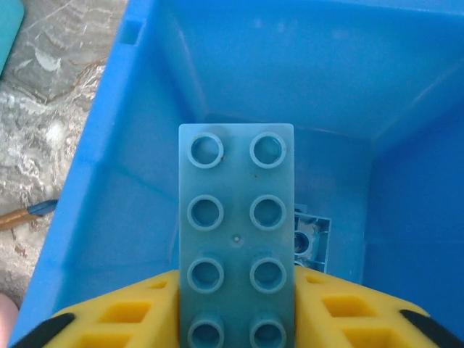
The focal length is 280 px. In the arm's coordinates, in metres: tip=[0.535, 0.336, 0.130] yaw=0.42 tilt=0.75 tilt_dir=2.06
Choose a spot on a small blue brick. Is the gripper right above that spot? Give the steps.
Small blue brick: at (237, 170)
Where the gripper would land: (236, 281)
Gap right in the picture: about 0.003 m
Gap up in the picture: about 0.029 m
Picture right, in the arm's axes = (cos(yaw), sin(yaw)) = (cos(0.42), sin(0.42)) = (0.913, 0.408)
Picture up, in the arm's axes = (-sin(yaw), cos(yaw)) = (-0.408, 0.913)
Move = gap right * picture right + gap up * picture up = 0.003 * (0.913, 0.408) + 0.029 * (-0.408, 0.913) = (-0.009, 0.028) m
New position = tip + move = (0.535, 0.336) + (-0.009, 0.028) = (0.526, 0.364) m
Length of the move = sqrt((-0.009)^2 + 0.028^2) = 0.029 m
Lined up (within 0.02 m)? 0.029 >= 0.02, so no
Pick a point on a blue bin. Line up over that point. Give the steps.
Blue bin: at (365, 74)
Where the gripper would land: (236, 281)
Gap right in the picture: about 0.064 m
Gap up in the picture: about 0.092 m
Picture right, in the arm's axes = (cos(yaw), sin(yaw)) = (cos(0.42), sin(0.42)) = (0.913, 0.408)
Picture up, in the arm's axes = (-sin(yaw), cos(yaw)) = (-0.408, 0.913)
Move = gap right * picture right + gap up * picture up = 0.064 * (0.913, 0.408) + 0.092 * (-0.408, 0.913) = (0.021, 0.110) m
New position = tip + move = (0.535, 0.336) + (0.021, 0.110) = (0.556, 0.446) m
Length of the move = sqrt(0.021^2 + 0.110^2) = 0.112 m
Lined up to begin with (within 0.02 m)? 0.112 >= 0.02, so no
